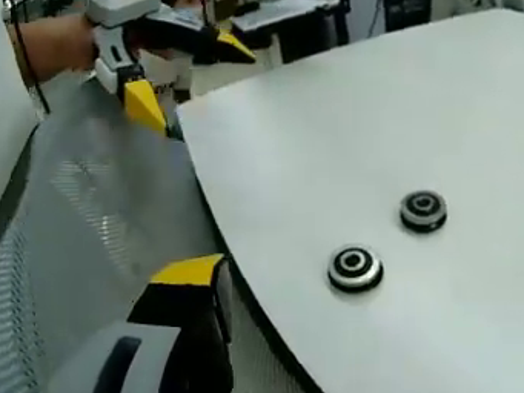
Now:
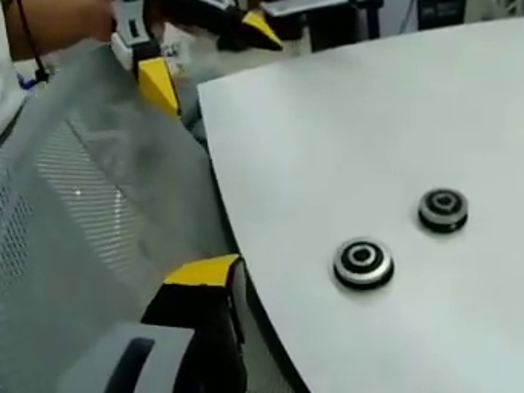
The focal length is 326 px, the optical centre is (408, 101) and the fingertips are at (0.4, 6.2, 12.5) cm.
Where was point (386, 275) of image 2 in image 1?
[376, 277]
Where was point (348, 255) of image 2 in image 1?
[339, 261]
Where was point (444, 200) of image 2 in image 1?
[423, 202]
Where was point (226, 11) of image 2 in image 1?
[201, 32]
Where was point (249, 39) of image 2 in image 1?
[224, 55]
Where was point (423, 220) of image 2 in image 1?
[404, 221]
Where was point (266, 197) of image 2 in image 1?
[255, 209]
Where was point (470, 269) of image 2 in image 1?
[457, 266]
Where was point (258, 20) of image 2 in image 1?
[230, 37]
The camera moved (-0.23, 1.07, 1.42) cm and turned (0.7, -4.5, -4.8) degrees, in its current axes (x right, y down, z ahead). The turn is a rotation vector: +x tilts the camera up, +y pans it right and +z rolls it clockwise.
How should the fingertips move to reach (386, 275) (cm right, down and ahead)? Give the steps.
Match in image 1: (376, 277)
Lens distortion: too large to triangulate
Depth ~ 20.8 cm
Right of the camera ~ -1.6 cm
Down from the camera ~ 12.3 cm
Offset = (right, down, depth) - fingertips = (-1.6, 12.3, 20.8) - (0.4, 6.2, 12.5) = (-2.0, 6.1, 8.3) cm
If I closed now, would that point be between the fingertips? no
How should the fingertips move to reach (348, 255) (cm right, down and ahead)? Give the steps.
Match in image 1: (339, 261)
Lens distortion: too large to triangulate
Depth ~ 21.4 cm
Right of the camera ~ -4.3 cm
Down from the camera ~ 11.1 cm
Offset = (right, down, depth) - fingertips = (-4.3, 11.1, 21.4) - (0.4, 6.2, 12.5) = (-4.7, 4.9, 8.9) cm
If I closed now, would that point be between the fingertips? no
